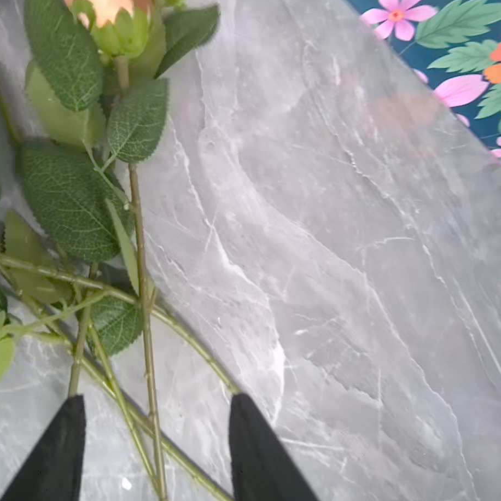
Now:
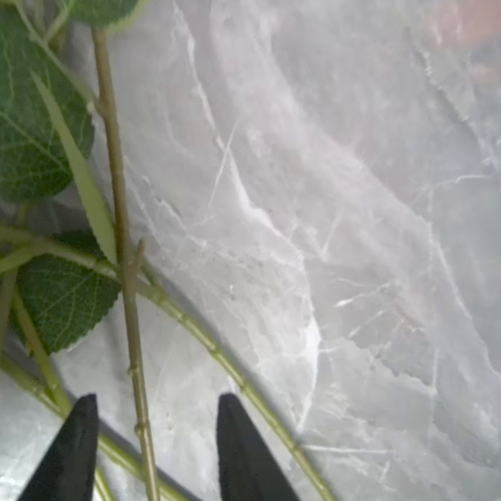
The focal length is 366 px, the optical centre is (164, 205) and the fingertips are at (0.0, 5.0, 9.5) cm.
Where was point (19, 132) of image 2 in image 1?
[97, 222]
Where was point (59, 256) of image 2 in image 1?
[116, 297]
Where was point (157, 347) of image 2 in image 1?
[170, 358]
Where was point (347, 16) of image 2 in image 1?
[290, 133]
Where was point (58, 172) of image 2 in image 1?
[115, 244]
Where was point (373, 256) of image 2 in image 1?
[321, 298]
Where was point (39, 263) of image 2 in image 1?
[103, 300]
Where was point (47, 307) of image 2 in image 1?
[106, 327]
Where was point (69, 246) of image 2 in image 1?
[122, 291]
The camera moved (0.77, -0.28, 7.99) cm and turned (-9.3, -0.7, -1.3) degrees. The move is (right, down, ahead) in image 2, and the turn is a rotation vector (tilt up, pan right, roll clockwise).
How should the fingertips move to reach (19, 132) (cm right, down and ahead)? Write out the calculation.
Match in image 1: (97, 222)
Lens distortion: small
With the camera's turn undone = (97, 222) rotated by (9.3, 0.7, 1.3) degrees = (102, 161)
Parallax in x = 102 − 19 = 83 px
Pixels from centre = 102 − 164 = -62 px
Depth = (focal length × move right − pixels from centre × move ahead) ÷ parallax = (366 × 0.77 − (-62) × 7.99) ÷ 83 = (281.82 − (-495.38)) ÷ 83 = 777.2 ÷ 83 = 9.4 cm
Right of the camera = (x − centre x) × depth ÷ focal length = (19 − 164) × 9.4 ÷ 366 = -3.7 cm
Down from the camera = (y − centre y) × depth ÷ focal length = (132 − 205) × 9.4 ÷ 366 = -1.9 cm
From the fingertips = (right, down, depth) − fingertips = (-3.7, -1.9, 9.4) − (0.0, 5.0, 9.5) = (-3.7, -6.9, -0.1) cm
Between the fingers? no
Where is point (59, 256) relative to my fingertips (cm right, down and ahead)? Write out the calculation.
Match in image 1: (116, 297)
Lens distortion: small
With the camera's turn undone = (116, 297) rotated by (9.3, 0.7, 1.3) degrees = (120, 235)
Parallax in x = 120 − 59 = 61 px
Pixels from centre = 120 − 164 = -44 px
Depth = (focal length × move right − pixels from centre × move ahead) ÷ parallax = (366 × 0.77 − (-44) × 7.99) ÷ 61 = (281.82 − (-351.56)) ÷ 61 = 633.38 ÷ 61 = 10.4 cm
Right of the camera = (x − centre x) × depth ÷ focal length = (59 − 164) × 10.4 ÷ 366 = -3.0 cm
Down from the camera = (y − centre y) × depth ÷ focal length = (256 − 205) × 10.4 ÷ 366 = 1.4 cm
From the fingertips = (right, down, depth) − fingertips = (-3.0, 1.4, 10.4) − (0.0, 5.0, 9.5) = (-3.0, -3.6, 0.9) cm
Between the fingers? no
